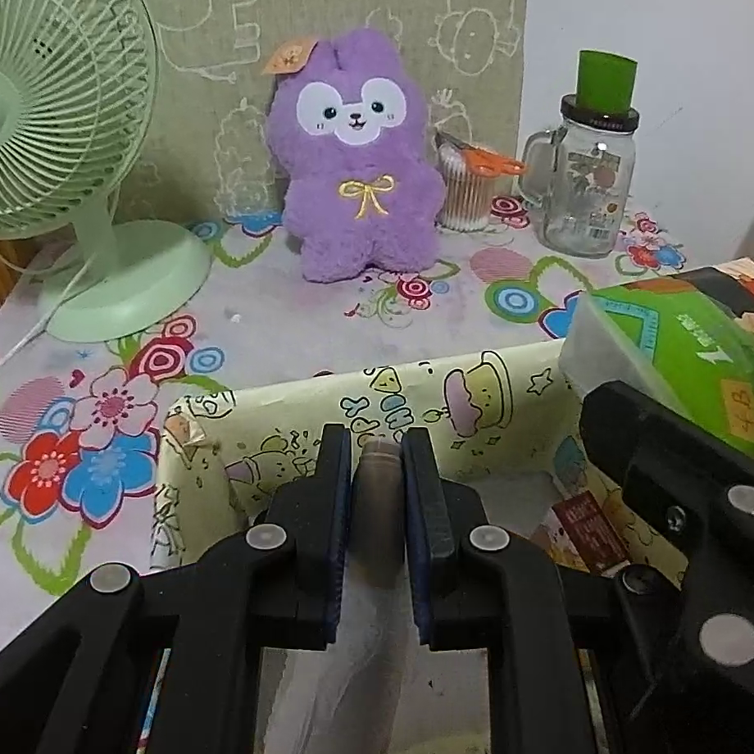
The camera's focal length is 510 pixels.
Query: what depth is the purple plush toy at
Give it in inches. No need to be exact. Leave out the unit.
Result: 15
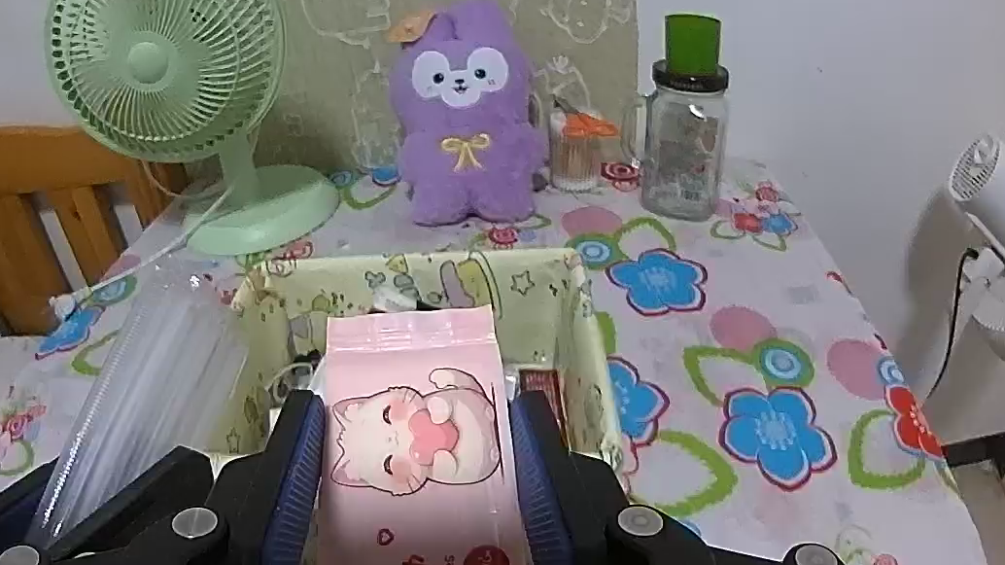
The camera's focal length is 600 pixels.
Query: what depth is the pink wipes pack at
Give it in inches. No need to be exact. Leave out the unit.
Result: 4
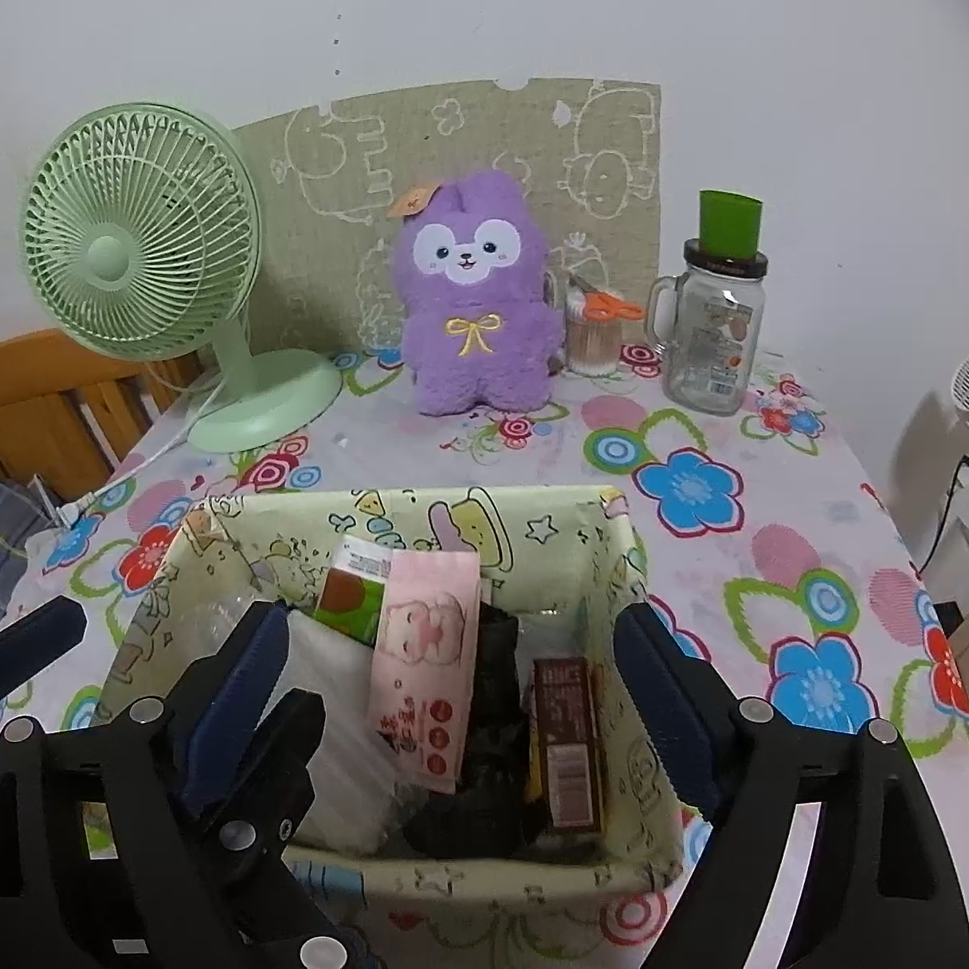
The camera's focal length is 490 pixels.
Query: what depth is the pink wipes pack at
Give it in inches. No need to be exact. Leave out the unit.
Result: 7
